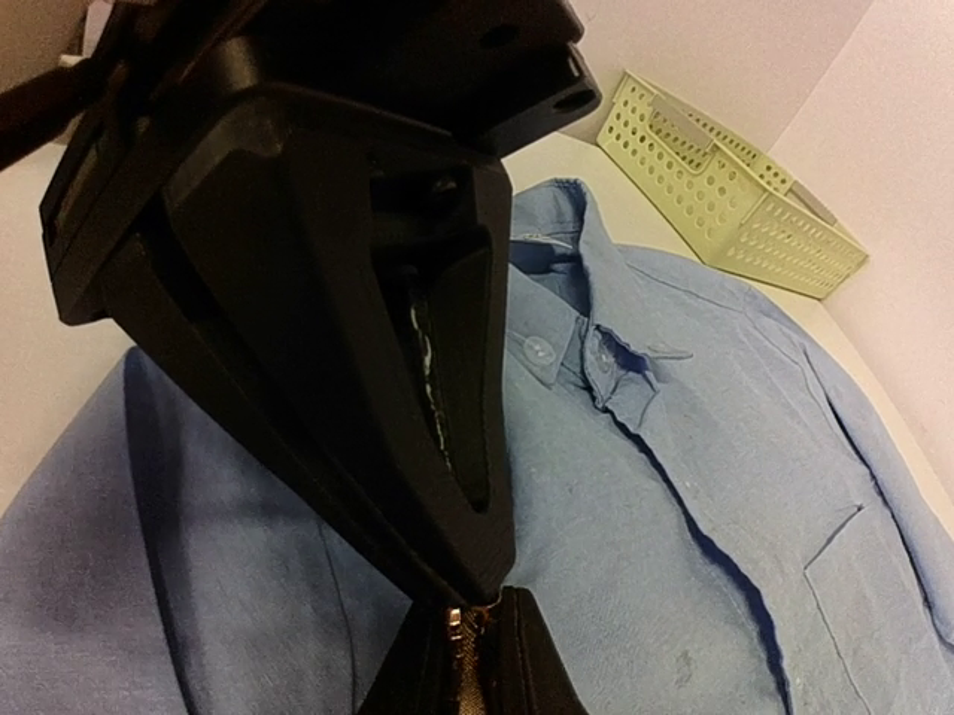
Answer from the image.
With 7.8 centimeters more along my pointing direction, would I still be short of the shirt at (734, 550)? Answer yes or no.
no
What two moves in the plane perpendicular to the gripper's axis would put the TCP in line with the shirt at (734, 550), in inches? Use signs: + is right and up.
(3.9, -1.8)
